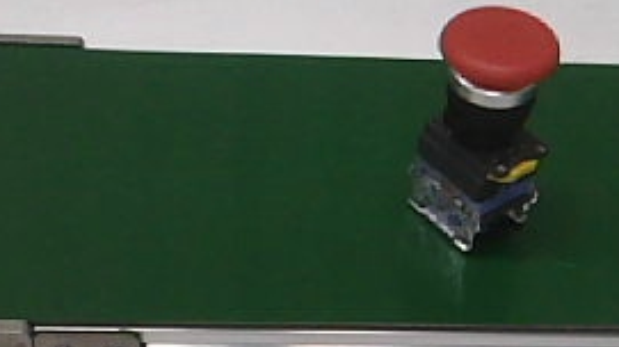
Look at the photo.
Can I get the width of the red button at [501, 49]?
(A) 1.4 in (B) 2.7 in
(A)

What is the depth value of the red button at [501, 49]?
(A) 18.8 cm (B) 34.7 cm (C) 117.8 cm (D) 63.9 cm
(B)

